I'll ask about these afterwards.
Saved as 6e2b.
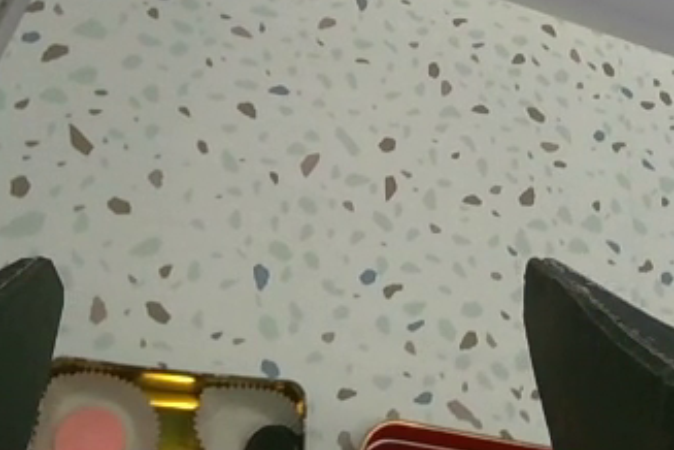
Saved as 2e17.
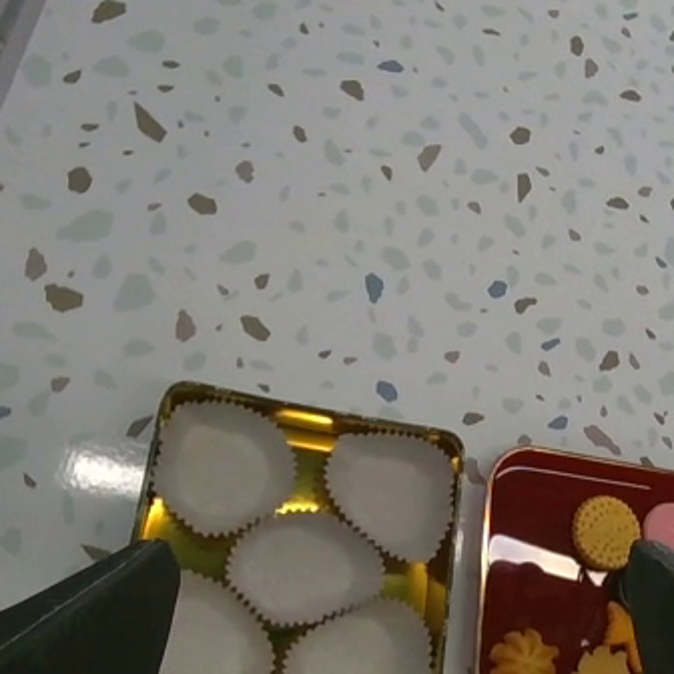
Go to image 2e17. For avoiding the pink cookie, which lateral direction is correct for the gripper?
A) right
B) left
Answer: B
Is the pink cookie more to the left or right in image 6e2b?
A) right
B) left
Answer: B
